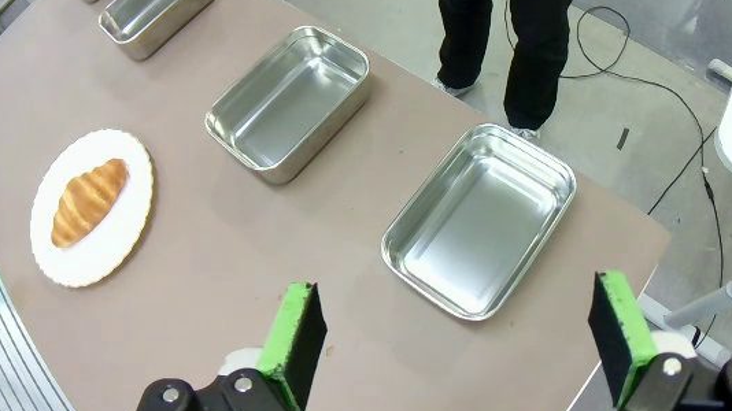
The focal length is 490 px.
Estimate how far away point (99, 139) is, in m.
0.577
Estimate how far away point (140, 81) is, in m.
0.639
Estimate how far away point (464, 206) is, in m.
0.530
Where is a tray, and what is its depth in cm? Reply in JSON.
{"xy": [472, 232], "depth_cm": 51.5}
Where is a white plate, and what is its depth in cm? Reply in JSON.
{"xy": [78, 266], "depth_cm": 49.0}
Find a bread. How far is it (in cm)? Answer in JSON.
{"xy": [91, 195], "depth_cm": 51.9}
